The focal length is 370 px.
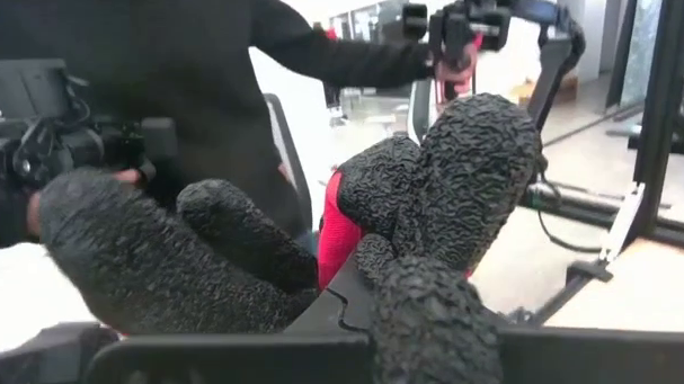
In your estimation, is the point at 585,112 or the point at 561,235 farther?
the point at 585,112

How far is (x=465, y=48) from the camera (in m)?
0.61

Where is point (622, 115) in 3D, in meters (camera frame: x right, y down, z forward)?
(3.292, -0.898, 4.234)

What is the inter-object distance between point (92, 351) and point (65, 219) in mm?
431

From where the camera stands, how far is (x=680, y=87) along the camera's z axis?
1.864 ft

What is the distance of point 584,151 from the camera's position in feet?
11.16

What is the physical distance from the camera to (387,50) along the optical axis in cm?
66.6

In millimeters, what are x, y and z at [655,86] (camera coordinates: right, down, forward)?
(508, -172, 586)

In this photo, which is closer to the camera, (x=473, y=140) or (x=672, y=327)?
(x=473, y=140)

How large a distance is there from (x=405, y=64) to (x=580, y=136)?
3993mm

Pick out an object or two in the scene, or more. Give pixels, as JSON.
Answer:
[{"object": "person", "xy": [212, 59]}]

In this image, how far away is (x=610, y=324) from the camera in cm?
49.9

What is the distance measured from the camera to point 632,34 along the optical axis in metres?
4.13

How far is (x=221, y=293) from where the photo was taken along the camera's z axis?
0.307 feet

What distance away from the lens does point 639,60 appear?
4.13m

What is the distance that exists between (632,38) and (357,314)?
217.90 inches

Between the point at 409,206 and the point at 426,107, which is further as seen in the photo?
the point at 426,107

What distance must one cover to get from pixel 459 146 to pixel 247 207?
70 mm
